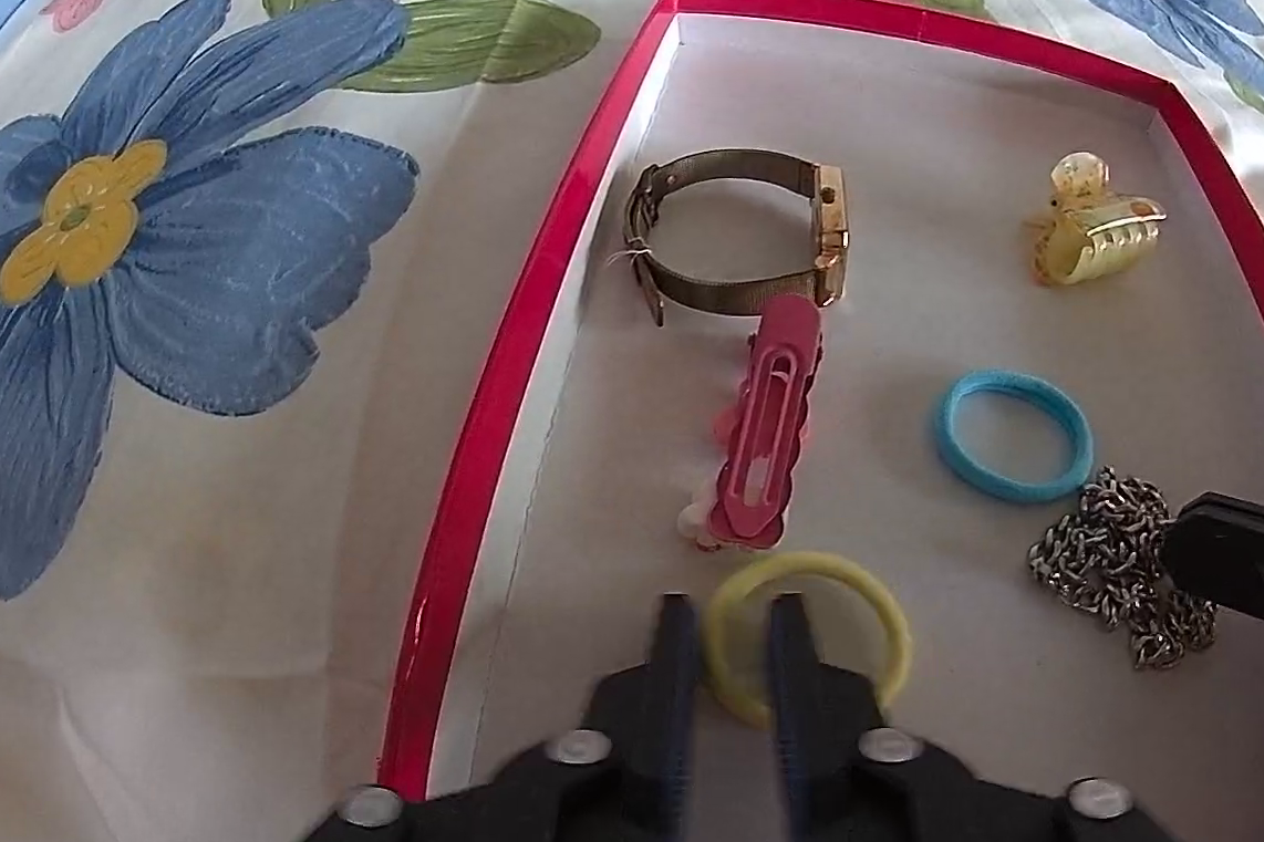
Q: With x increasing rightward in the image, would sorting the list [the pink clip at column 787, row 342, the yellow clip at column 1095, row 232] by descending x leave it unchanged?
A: No
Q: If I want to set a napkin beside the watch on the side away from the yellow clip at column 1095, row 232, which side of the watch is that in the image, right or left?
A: Left
